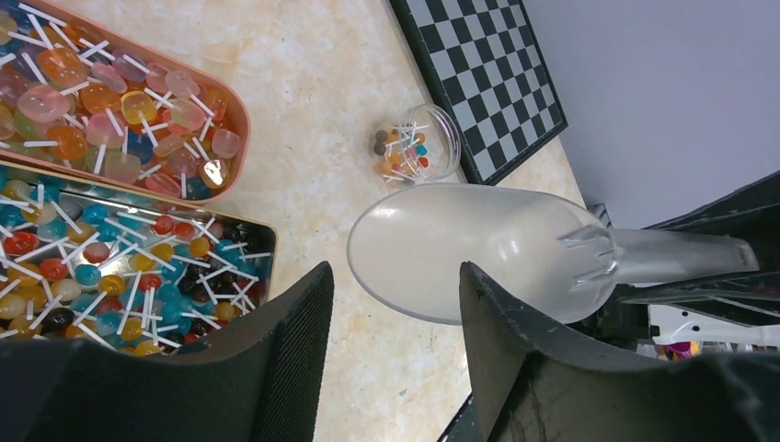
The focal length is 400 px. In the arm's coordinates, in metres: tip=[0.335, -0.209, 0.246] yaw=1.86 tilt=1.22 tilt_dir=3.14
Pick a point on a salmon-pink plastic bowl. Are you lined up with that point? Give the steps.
Salmon-pink plastic bowl: at (236, 114)
Spot straight below the gripper: (229, 297)
Error right in the picture ≈ -0.016 m
Error up in the picture ≈ 0.142 m
Picture right, in the arm's axes = (cos(yaw), sin(yaw)) = (cos(1.86), sin(1.86)) = (-0.285, 0.958)
Picture up, in the arm's axes = (-sin(yaw), cos(yaw)) = (-0.958, -0.285)
Move = error right × picture right + error up × picture up = -0.016 × (-0.285, 0.958) + 0.142 × (-0.958, -0.285) = (-0.131, -0.056) m
Goal = tip + move = (0.335, -0.209) + (-0.131, -0.056) = (0.204, -0.265) m
Length of the move = √((-0.131)² + (-0.056)²) = 0.142 m
Lined up (within 0.02 m)? 0.142 ≥ 0.02, so no
